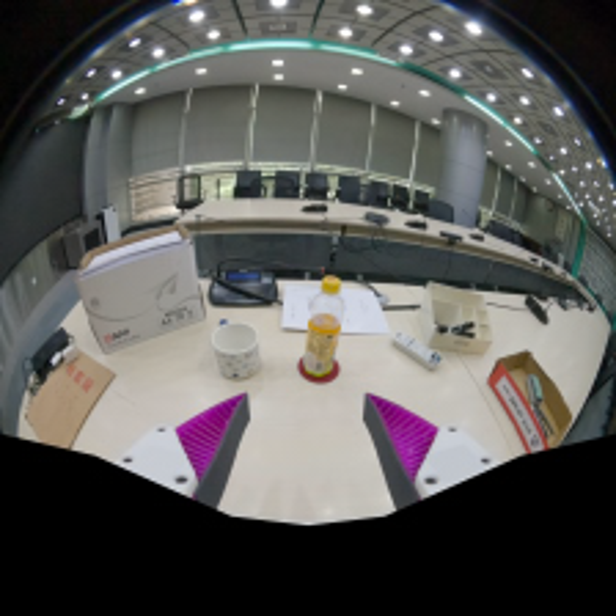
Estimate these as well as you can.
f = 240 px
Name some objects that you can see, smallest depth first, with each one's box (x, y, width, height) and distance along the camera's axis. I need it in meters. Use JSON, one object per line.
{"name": "orange juice bottle", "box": [302, 275, 42, 102], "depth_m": 0.394}
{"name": "white cardboard box", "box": [77, 226, 129, 126], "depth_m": 0.443}
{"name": "white patterned mug", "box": [212, 324, 49, 56], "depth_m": 0.507}
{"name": "white remote control", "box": [393, 333, 50, 38], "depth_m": 0.533}
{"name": "beige storage box", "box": [418, 283, 74, 72], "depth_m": 0.615}
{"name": "white paper sheet", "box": [280, 286, 110, 50], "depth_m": 0.708}
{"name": "black office chair", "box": [426, 201, 28, 22], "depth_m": 3.013}
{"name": "black office chair", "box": [176, 173, 28, 39], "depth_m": 4.008}
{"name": "black office chair", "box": [234, 170, 33, 28], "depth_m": 4.030}
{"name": "black office chair", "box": [275, 170, 25, 28], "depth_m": 4.106}
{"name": "black office chair", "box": [336, 176, 24, 28], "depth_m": 4.326}
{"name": "black office chair", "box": [305, 173, 25, 28], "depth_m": 4.538}
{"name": "black office chair", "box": [366, 182, 24, 27], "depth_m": 4.799}
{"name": "black office chair", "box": [390, 184, 20, 28], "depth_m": 5.039}
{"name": "black office chair", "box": [412, 190, 17, 24], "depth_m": 5.146}

